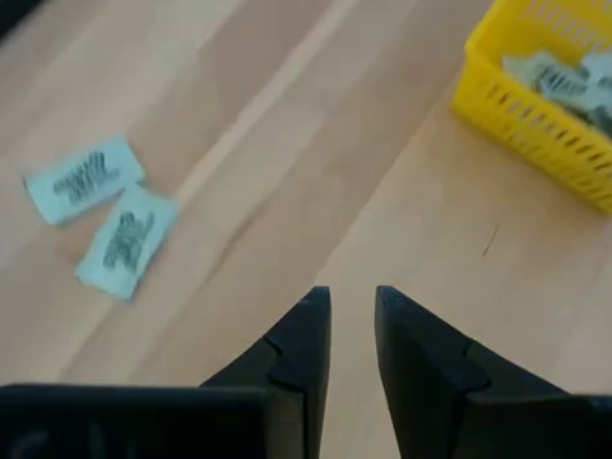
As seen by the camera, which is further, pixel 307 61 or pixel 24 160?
pixel 307 61

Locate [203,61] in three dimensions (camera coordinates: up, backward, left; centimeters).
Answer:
(10.6, -26.0, 6.5)

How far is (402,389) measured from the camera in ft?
0.26

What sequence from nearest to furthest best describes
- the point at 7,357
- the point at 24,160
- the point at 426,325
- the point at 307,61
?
the point at 426,325 → the point at 7,357 → the point at 24,160 → the point at 307,61

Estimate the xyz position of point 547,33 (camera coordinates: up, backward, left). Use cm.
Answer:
(13.1, -27.6, -16.2)

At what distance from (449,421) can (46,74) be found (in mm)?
287

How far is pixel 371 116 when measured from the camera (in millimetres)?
261

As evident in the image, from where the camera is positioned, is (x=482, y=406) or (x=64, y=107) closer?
(x=482, y=406)

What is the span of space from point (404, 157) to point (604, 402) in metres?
0.23

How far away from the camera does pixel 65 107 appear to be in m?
0.24

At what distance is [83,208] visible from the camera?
0.23 meters

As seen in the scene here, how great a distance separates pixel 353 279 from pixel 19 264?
18.3 cm

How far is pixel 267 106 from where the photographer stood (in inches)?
10.09

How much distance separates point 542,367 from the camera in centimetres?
23.2

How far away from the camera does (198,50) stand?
262mm

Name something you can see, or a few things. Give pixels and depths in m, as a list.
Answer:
- bin (585, 107): 0.244 m

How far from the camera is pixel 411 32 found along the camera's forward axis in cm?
28.0

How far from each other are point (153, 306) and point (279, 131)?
12.5 cm
